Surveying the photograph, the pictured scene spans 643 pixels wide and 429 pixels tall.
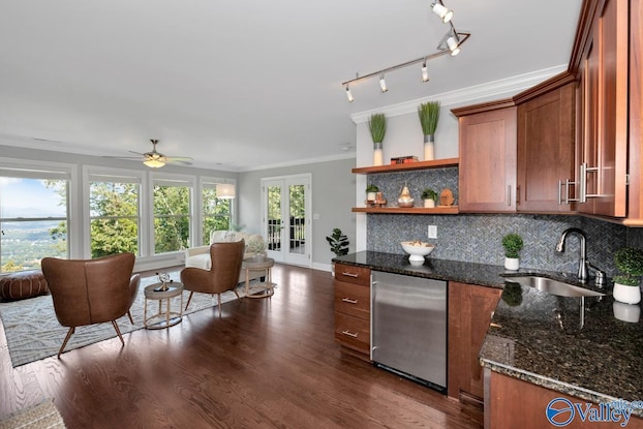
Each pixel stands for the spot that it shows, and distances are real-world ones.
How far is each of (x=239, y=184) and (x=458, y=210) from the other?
6942mm

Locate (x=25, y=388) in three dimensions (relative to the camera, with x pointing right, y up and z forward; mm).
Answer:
(-2347, -1377, 2207)

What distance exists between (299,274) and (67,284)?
12.8ft

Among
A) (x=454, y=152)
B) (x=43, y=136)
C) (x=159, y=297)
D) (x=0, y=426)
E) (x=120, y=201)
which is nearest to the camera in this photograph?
(x=0, y=426)

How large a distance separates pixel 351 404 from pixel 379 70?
2.60 metres

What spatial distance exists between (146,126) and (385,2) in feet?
11.9

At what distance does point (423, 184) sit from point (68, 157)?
631 centimetres

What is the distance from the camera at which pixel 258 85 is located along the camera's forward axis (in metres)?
2.59

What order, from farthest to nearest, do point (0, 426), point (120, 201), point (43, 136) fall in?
point (120, 201)
point (43, 136)
point (0, 426)

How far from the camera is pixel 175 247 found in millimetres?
6851

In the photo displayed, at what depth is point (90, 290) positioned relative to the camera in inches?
106

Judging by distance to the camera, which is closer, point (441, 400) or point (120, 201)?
point (441, 400)

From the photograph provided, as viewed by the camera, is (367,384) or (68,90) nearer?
(367,384)

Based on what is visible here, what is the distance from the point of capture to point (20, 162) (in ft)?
15.6

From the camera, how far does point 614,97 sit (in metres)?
0.94

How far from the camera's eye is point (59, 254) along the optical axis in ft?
17.0

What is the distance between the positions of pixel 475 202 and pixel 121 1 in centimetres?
268

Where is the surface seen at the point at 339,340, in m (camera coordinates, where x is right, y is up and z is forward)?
(0.18, -1.24, 2.73)

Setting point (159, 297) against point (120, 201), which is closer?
point (159, 297)

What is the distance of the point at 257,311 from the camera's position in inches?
151

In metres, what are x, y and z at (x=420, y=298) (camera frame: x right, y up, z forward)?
(0.78, -0.66, 2.20)

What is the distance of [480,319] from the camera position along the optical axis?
193cm

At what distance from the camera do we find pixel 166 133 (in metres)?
4.23
